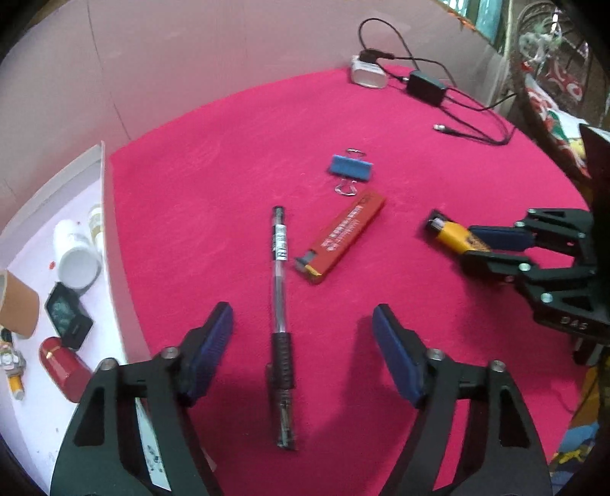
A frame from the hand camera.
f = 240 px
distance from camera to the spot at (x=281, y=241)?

14.1 cm or so.

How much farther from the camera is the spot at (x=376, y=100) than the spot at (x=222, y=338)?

The spot at (x=376, y=100) is 17.9 cm farther back.

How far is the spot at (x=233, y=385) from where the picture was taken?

Depth: 10.6 cm.

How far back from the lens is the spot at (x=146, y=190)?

I'd estimate 17.7 cm.

